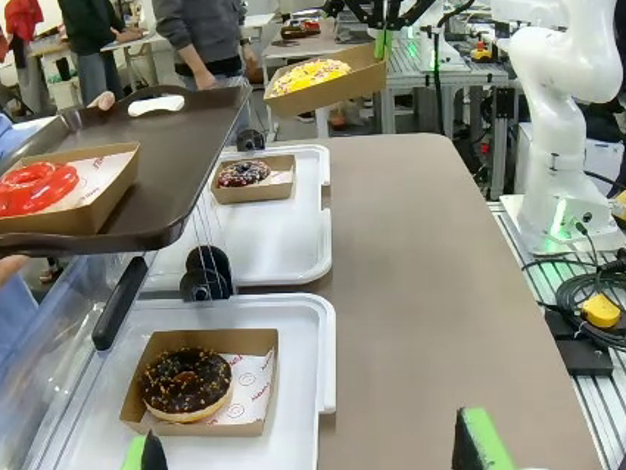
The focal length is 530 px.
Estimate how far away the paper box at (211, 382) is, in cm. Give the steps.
Actual size: about 14.6 cm
Endpoints: (131, 382), (276, 382)
Size in pixels = 276 - 131 = 145 px
Depth = focal length * actual size / size in pixels = 530 * 14.6 / 145 = 53.4 cm
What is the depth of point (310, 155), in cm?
99.0
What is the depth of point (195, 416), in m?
0.482
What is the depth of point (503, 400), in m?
0.482
